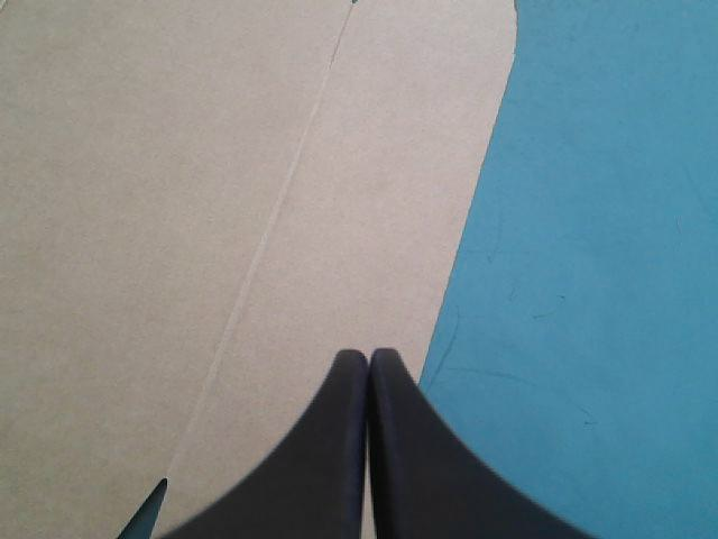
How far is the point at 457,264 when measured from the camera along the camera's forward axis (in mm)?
298

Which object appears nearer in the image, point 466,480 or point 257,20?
point 466,480

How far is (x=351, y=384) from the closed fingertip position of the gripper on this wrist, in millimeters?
23

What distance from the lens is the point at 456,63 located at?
1.075ft

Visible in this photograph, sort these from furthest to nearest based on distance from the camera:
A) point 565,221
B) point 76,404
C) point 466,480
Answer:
point 565,221 → point 76,404 → point 466,480

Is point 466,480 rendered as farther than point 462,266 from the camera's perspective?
No

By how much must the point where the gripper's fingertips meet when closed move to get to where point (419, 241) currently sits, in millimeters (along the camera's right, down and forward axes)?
(32, -33, 177)

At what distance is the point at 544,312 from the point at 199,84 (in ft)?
0.744

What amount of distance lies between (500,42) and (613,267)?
5.78 inches

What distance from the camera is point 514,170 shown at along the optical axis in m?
0.314

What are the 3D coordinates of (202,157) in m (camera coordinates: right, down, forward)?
(-0.084, -0.046, 0.302)

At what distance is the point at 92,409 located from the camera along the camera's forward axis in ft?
0.876

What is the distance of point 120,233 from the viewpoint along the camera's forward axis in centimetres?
28.9

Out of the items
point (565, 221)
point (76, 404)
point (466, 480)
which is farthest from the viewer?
point (565, 221)

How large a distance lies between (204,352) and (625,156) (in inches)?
10.08

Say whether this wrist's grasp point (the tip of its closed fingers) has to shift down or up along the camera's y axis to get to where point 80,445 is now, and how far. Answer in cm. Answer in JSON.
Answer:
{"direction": "down", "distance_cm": 6.3}

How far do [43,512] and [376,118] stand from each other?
10.03 inches

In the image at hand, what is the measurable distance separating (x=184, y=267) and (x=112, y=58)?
0.127m

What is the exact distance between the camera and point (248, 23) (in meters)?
0.324

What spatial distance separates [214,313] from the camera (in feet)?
0.925

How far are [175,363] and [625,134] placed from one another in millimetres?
279

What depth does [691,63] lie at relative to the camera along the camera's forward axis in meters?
0.339

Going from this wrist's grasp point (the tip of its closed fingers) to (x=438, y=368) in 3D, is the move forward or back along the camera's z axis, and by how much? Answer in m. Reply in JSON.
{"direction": "forward", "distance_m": 0.162}

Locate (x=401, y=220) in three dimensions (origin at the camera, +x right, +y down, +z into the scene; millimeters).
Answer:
(24, -12, 302)

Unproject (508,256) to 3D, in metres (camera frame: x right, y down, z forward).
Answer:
(0.082, 0.007, 0.302)

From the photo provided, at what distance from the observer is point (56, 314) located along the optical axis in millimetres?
276
